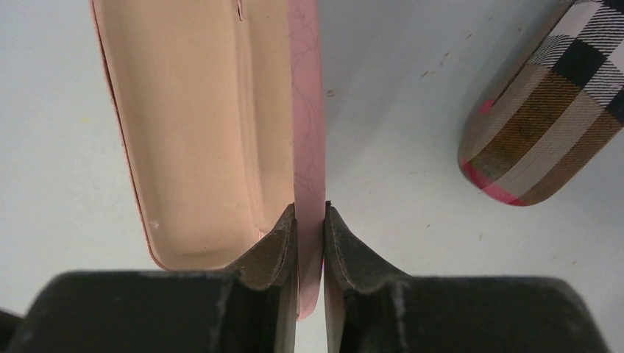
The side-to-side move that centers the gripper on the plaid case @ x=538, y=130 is 12 centimetres to the right.
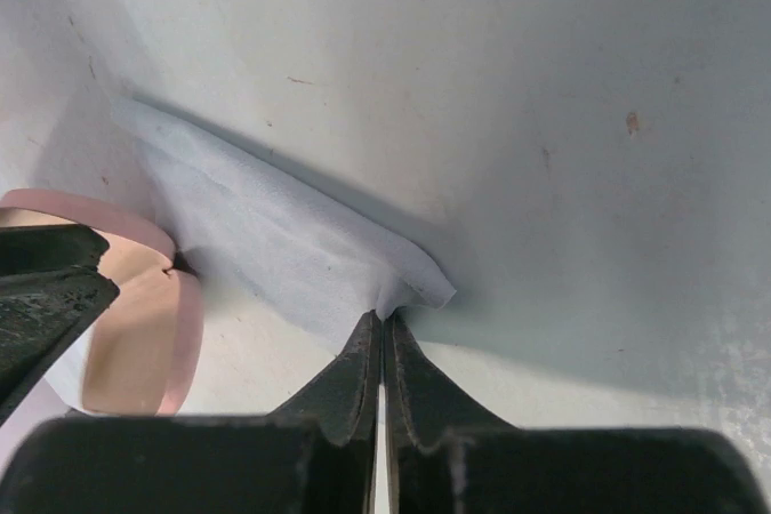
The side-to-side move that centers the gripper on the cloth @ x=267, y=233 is 4 centimetres to the left.
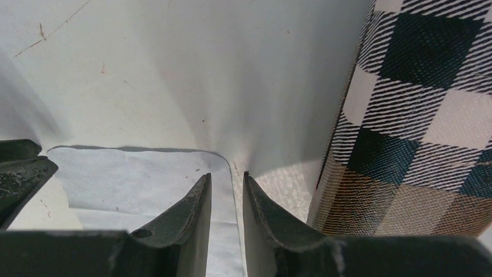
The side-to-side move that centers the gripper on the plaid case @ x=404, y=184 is 6 centimetres to the right.
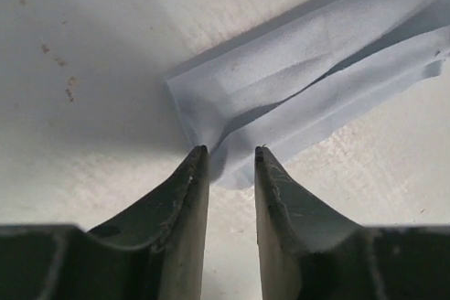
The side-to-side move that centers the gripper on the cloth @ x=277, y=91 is 2 centimetres to the right.
